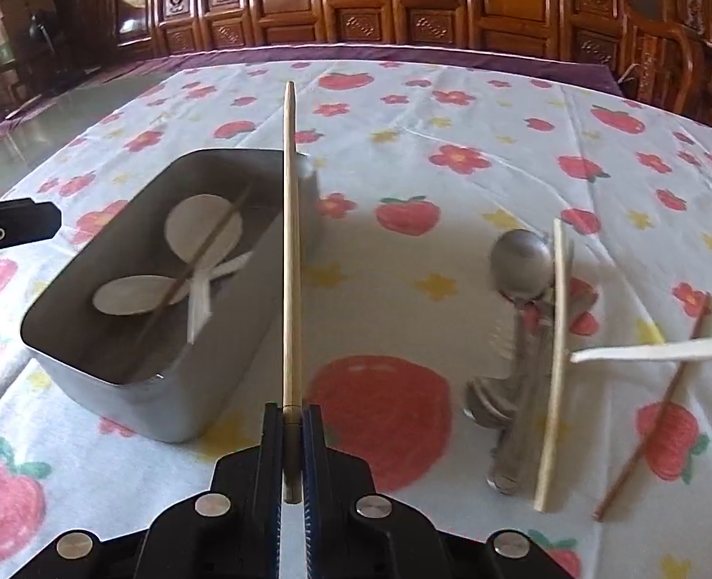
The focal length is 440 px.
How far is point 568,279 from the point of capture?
274mm

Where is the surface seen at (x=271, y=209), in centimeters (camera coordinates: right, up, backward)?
(-6.6, 6.3, -34.2)

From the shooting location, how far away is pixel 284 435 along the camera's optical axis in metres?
0.106

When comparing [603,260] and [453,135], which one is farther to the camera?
[453,135]

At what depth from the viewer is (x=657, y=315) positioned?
249mm

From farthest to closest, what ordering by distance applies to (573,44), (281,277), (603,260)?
1. (573,44)
2. (603,260)
3. (281,277)

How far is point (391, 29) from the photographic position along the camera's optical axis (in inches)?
45.70

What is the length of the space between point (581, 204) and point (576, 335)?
5.92 inches

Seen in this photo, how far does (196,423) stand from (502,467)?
0.150 metres

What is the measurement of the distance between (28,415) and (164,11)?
1.688 metres

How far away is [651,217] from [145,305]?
410 millimetres

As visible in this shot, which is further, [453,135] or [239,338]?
[453,135]

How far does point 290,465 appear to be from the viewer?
0.107 metres

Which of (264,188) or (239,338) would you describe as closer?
(239,338)

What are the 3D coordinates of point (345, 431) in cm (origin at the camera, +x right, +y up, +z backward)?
(-0.4, -6.9, -20.9)

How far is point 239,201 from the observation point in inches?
12.27

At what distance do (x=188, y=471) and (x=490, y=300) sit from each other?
7.82 inches

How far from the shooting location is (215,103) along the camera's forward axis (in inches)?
22.29

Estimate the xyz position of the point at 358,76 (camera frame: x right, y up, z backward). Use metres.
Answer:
(0.011, 0.311, -0.596)

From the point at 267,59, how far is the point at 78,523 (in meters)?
1.235

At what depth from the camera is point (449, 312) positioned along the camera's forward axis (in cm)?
26.2

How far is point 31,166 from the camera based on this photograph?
0.518 m

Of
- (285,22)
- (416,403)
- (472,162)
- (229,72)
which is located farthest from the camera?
(285,22)
